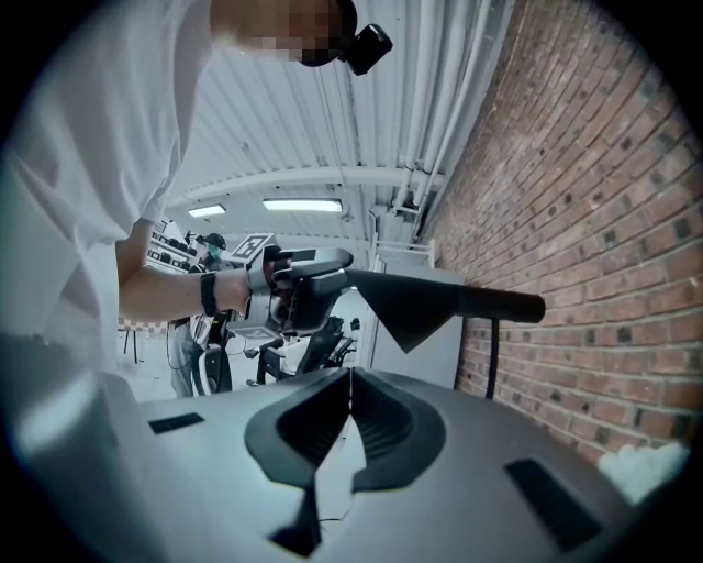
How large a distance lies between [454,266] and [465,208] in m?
0.46

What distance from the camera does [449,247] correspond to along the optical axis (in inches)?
51.81

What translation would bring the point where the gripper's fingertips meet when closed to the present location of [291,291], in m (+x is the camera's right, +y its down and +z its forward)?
(-0.080, -0.036, 0.120)

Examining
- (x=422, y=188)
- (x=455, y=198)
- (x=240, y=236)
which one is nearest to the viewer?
(x=455, y=198)

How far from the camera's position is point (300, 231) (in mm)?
3709

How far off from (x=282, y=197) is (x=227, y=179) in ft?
3.32

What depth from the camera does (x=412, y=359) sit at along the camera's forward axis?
815 millimetres

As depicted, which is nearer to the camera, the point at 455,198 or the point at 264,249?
the point at 264,249

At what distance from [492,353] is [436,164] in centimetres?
158.7

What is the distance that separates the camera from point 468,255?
3.229ft

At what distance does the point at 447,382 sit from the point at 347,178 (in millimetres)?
2187

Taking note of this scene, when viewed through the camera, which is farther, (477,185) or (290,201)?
(290,201)

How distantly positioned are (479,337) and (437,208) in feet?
5.12

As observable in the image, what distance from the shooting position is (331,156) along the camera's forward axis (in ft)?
5.71

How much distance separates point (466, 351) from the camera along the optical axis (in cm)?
82.8

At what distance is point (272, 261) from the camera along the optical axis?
222 millimetres

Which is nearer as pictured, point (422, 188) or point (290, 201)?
point (422, 188)

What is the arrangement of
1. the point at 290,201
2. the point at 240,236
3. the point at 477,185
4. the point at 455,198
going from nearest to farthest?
the point at 477,185, the point at 455,198, the point at 290,201, the point at 240,236

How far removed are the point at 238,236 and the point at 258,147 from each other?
3180 mm

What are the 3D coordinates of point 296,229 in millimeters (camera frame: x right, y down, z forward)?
(-1319, -1175, 3623)

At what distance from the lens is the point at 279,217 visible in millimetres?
3191

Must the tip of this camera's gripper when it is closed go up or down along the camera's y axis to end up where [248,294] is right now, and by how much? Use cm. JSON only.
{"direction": "up", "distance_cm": 3.4}

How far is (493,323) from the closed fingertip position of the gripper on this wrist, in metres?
0.23

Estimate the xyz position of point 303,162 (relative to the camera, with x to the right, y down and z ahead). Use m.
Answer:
(-0.645, -1.540, 1.849)

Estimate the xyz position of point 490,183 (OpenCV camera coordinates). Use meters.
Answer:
(0.798, -0.564, 0.714)

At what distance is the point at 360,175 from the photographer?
1.79 m

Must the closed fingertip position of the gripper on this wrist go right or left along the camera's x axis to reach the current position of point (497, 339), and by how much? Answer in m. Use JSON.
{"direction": "right", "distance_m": 0.214}
